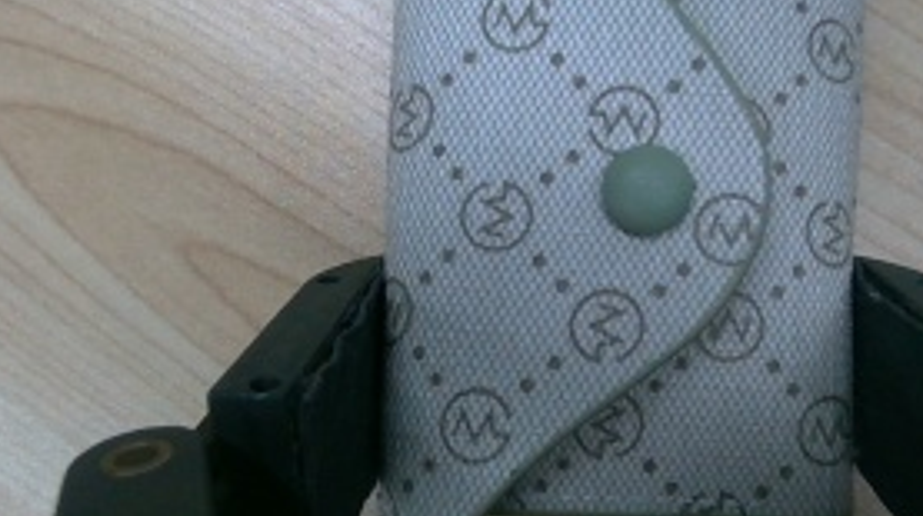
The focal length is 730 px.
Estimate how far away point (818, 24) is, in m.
0.08
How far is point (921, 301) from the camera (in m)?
0.08
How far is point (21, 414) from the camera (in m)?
0.11
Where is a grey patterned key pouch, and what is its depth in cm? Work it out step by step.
Pixel: (628, 114)
Edge pixels: (390, 204), (850, 217)
Size in the image = sqrt((850 - 390)**2 + (217 - 204)**2) = 460 px
Physical size ~ 5.3 cm
Distance from the camera = focal length * physical size / size in the image = 730 * 5.3 / 460 = 8.4 cm
